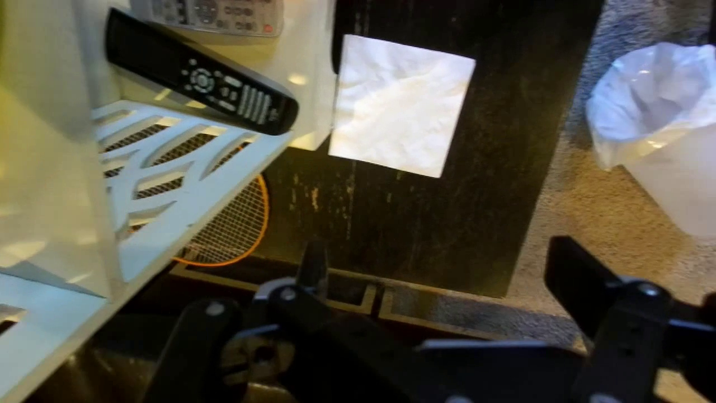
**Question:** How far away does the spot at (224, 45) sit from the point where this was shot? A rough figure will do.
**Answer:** about 48 centimeters

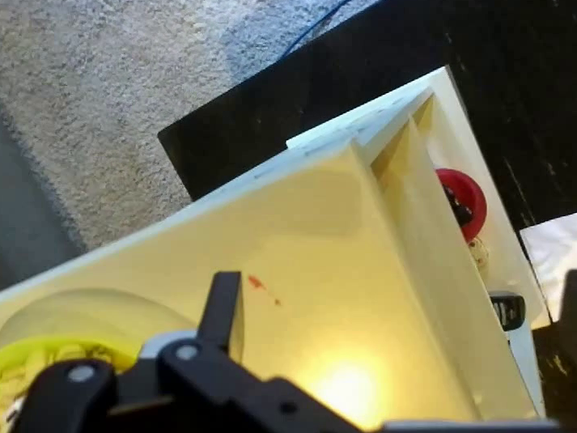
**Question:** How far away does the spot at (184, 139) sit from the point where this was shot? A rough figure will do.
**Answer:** about 110 centimeters

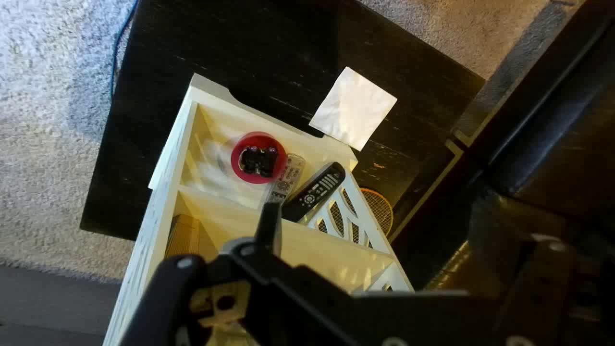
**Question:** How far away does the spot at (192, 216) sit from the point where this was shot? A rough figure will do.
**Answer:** about 49 centimeters

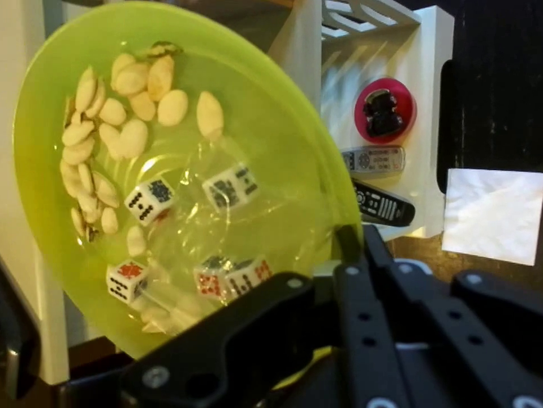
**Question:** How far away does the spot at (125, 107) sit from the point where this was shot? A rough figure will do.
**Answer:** about 21 centimeters

